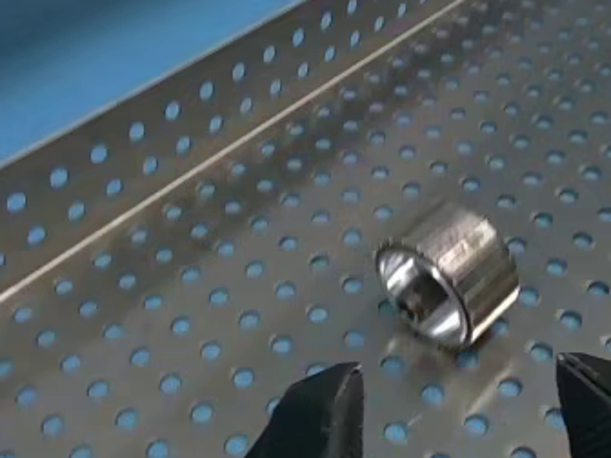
point <382, 77> depth (from camera) (centimetres)	31.7
point <95, 320> compared to point <553, 91>, nearer	point <95, 320>
point <275, 80> distance to camera (centimetres)	29.5
depth to point <8, 389> (centimetres)	21.9
point <455, 37> z-depth (centimetres)	33.4
camera depth of point <437, 124> (centimetres)	28.9
